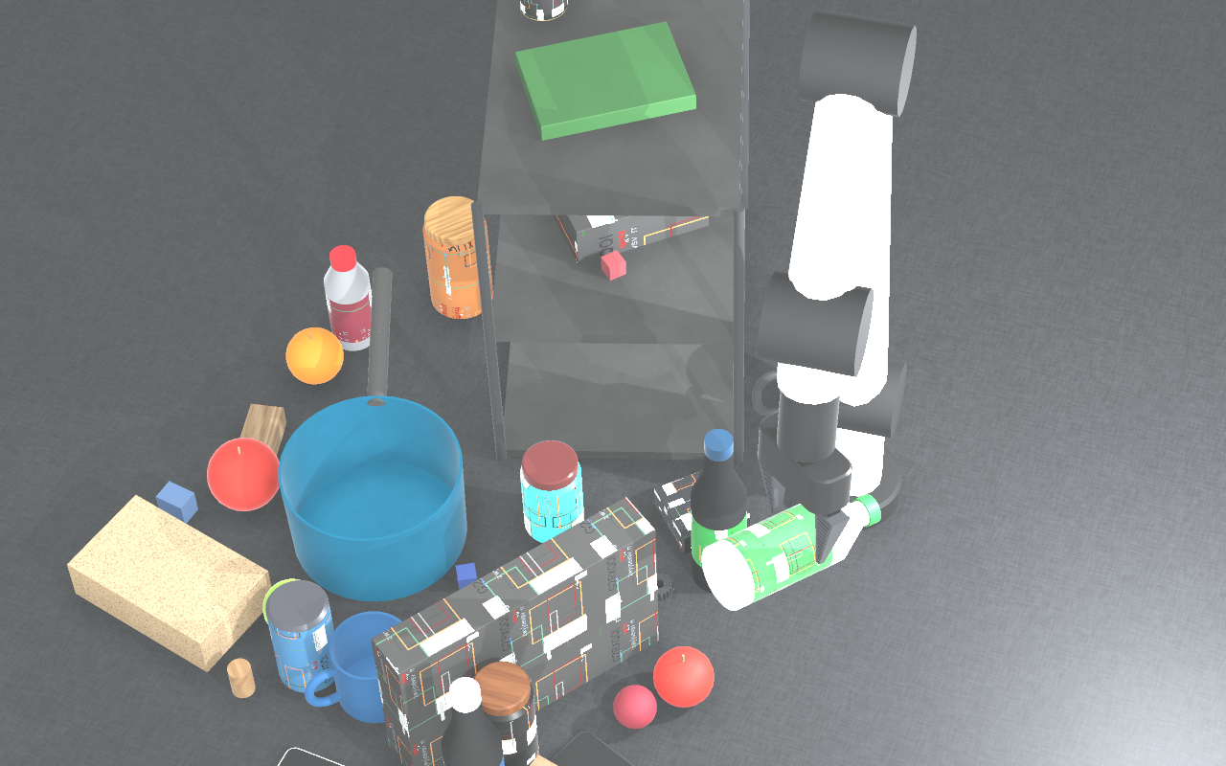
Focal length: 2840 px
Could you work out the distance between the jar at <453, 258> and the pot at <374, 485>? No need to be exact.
0.3 m
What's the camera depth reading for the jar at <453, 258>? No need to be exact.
3.3 m
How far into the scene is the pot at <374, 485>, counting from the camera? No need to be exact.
3.2 m
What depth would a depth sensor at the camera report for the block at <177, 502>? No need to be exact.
3.2 m
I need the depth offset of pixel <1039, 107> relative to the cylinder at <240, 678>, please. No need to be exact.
0.6 m
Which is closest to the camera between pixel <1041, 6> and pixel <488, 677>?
pixel <488, 677>
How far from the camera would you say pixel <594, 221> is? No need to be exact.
3.1 m
